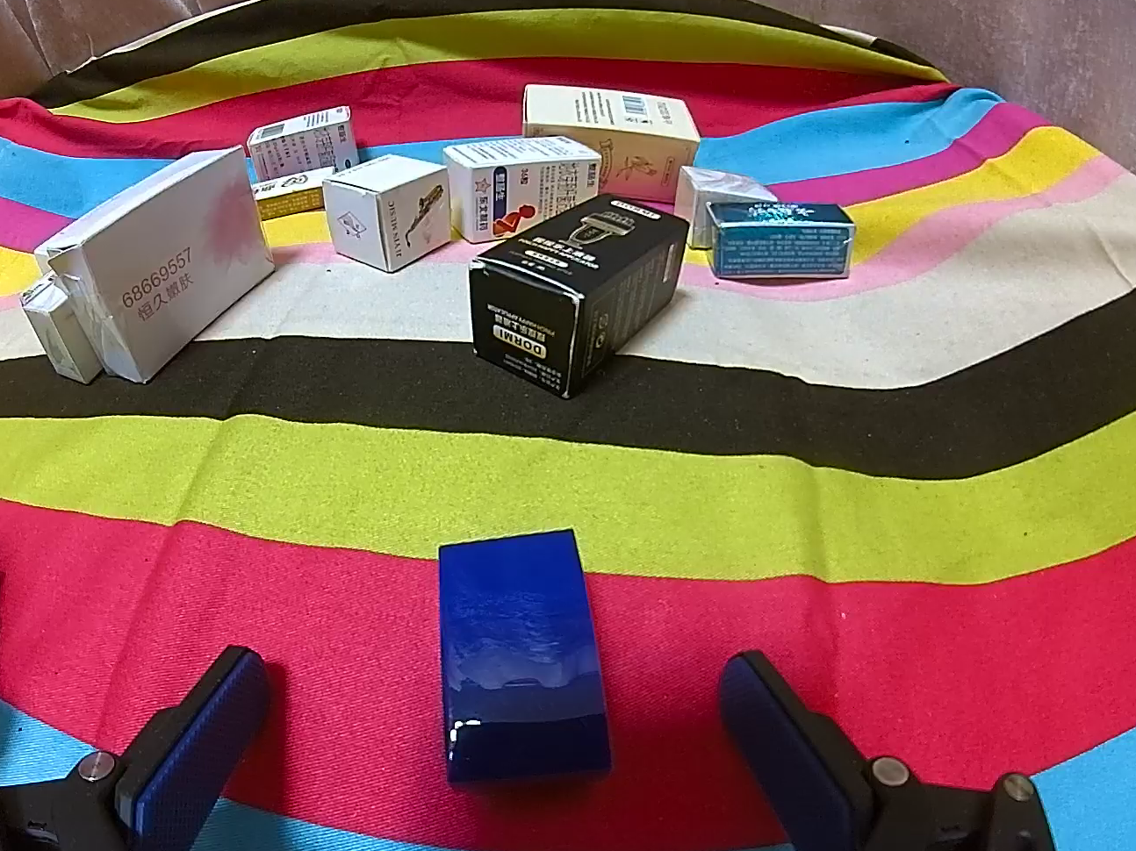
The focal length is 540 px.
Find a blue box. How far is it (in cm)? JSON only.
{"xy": [523, 653], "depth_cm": 9.3}
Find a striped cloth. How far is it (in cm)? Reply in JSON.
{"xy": [416, 495], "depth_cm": 14.5}
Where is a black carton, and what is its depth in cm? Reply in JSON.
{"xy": [574, 284], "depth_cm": 14.3}
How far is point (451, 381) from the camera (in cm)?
17.3
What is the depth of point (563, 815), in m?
0.095
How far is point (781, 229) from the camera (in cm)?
19.5
